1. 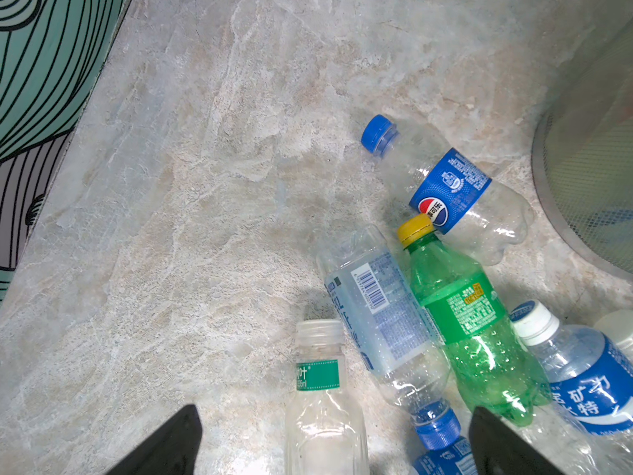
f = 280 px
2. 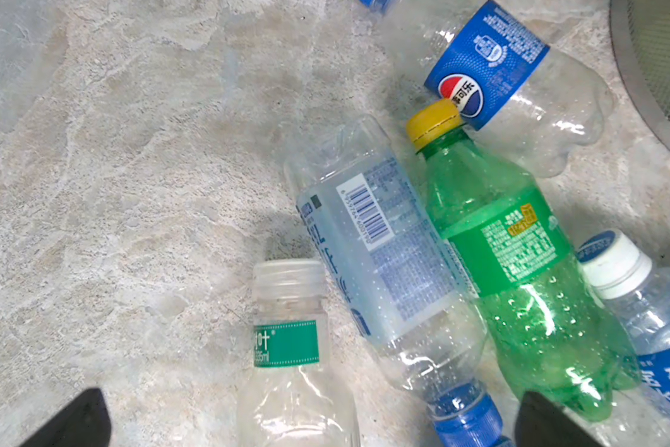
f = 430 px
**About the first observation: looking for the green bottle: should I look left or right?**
right

